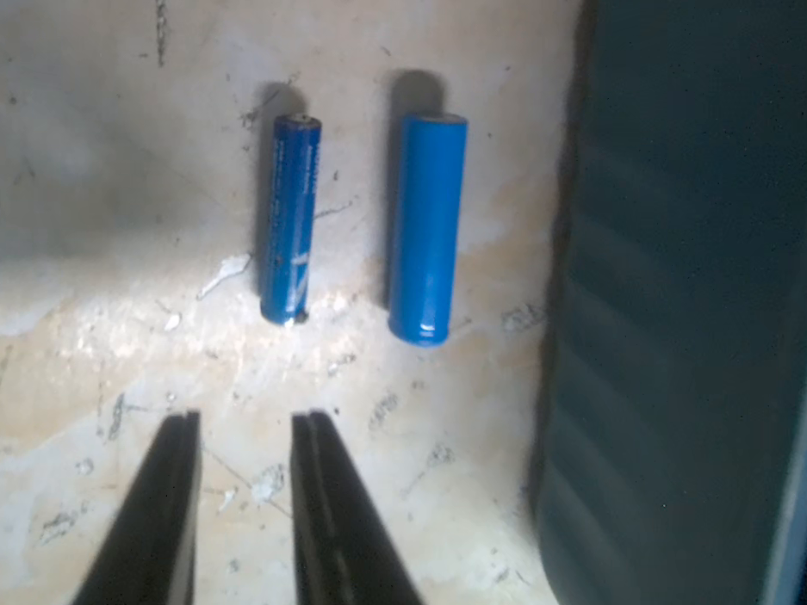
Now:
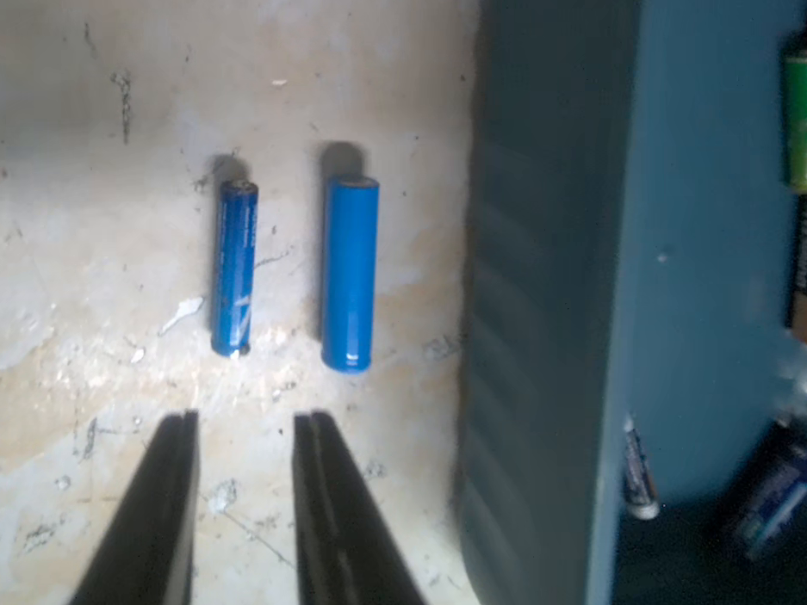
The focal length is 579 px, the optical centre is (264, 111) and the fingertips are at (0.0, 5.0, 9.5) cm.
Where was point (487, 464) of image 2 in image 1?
[582, 450]
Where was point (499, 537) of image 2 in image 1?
[594, 530]
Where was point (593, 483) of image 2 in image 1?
[781, 495]
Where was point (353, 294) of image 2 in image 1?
[431, 255]
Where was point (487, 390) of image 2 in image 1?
[589, 369]
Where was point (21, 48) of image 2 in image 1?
out of view
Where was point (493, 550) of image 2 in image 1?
[584, 544]
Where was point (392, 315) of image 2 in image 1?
[469, 278]
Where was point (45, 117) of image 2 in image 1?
[62, 31]
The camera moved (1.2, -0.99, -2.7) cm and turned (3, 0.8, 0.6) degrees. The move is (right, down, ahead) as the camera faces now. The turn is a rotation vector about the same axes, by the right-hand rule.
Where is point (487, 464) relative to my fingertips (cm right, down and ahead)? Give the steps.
Same point in image 1: (582, 450)
Lens distortion: small
Without the rotation = (582, 450) rotated by (-3, -0.8, -0.6) degrees = (585, 486)
Shift in x = 585 - 487 = 98 px
Pixels from centre = 585 - 264 = 321 px
Depth = (focal length * move right - pixels from centre * move ahead) / shift = (579 * 1.2 - 321 * (-2.7)) / 98 = (694.8 - (-866.7)) / 98 = 1561.5 / 98 = 15.9 cm
Right of the camera: about 6.1 cm
Down from the camera: about 9.1 cm
Offset = (right, down, depth) - fingertips = (6.1, 9.1, 15.9) - (0.0, 5.0, 9.5) = (6.1, 4.1, 6.4) cm
If I closed now, would that point be between the fingertips? no
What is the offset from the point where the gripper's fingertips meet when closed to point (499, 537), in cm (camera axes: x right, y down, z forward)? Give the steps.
Same point in image 1: (594, 530)
Lens distortion: small
Without the rotation = (594, 530) rotated by (-3, -0.8, -0.6) degrees = (601, 571)
Shift in x = 601 - 499 = 102 px
Pixels from centre = 601 - 264 = 337 px
Depth = (focal length * move right - pixels from centre * move ahead) / shift = (579 * 1.2 - 337 * (-2.7)) / 102 = (694.8 - (-909.9)) / 102 = 1604.7 / 102 = 15.7 cm
Right of the camera: about 6.4 cm
Down from the camera: about 10.9 cm
Offset = (right, down, depth) - fingertips = (6.4, 10.9, 15.7) - (0.0, 5.0, 9.5) = (6.4, 5.9, 6.2) cm
If I closed now, would that point be between the fingertips? no
